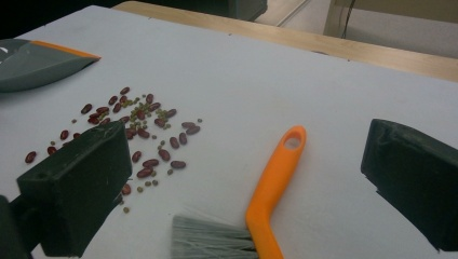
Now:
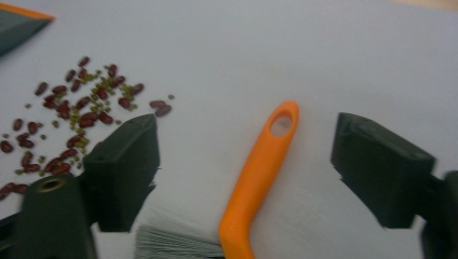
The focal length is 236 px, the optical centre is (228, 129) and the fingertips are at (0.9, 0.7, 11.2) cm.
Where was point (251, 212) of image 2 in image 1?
[271, 206]
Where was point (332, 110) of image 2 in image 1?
[331, 135]
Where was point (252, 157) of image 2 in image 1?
[270, 164]
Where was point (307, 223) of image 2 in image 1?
[316, 219]
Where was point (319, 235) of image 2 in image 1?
[327, 228]
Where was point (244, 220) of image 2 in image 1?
[266, 210]
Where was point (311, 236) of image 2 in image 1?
[320, 229]
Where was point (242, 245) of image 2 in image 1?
[266, 227]
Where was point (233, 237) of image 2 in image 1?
[259, 222]
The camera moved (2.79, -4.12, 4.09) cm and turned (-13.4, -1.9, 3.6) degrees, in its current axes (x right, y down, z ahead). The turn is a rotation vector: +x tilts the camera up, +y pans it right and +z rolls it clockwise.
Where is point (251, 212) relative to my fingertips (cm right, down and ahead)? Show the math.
Match in image 1: (271, 206)
Lens distortion: small
Corrected for the turn = (271, 206) rotated by (13.4, 1.9, -3.6) degrees = (280, 146)
Shift in y = 146 - 212 = -66 px
Pixels from centre = 146 - 129 = 17 px
Depth = (focal length * move down - pixels from centre * move ahead) / shift = (236 * (-4.12) - 17 * 4.09) / (-66) = (-972.32 - 69.53) / (-66) = -1041.85 / (-66) = 15.8 cm
Right of the camera = (x - centre x) * depth / focal length = (251 - 228) * 15.8 / 236 = 1.5 cm
Down from the camera = (y - centre y) * depth / focal length = (212 - 129) * 15.8 / 236 = 5.6 cm
Offset = (right, down, depth) - fingertips = (1.5, 5.6, 15.8) - (0.9, 0.7, 11.2) = (0.6, 4.9, 4.6) cm
Between the fingers? no
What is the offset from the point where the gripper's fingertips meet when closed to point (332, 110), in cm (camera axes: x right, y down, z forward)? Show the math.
Match in image 1: (331, 135)
Lens distortion: small
Corrected for the turn = (331, 135) rotated by (13.4, 1.9, -3.6) degrees = (342, 72)
Shift in y = 72 - 110 = -38 px
Pixels from centre = 72 - 129 = -57 px
Depth = (focal length * move down - pixels from centre * move ahead) / shift = (236 * (-4.12) - (-57) * 4.09) / (-38) = (-972.32 - (-233.13)) / (-38) = -739.19 / (-38) = 19.5 cm
Right of the camera = (x - centre x) * depth / focal length = (332 - 228) * 19.5 / 236 = 8.6 cm
Down from the camera = (y - centre y) * depth / focal length = (110 - 129) * 19.5 / 236 = -1.6 cm
Offset = (right, down, depth) - fingertips = (8.6, -1.6, 19.5) - (0.9, 0.7, 11.2) = (7.7, -2.3, 8.3) cm
Between the fingers? no
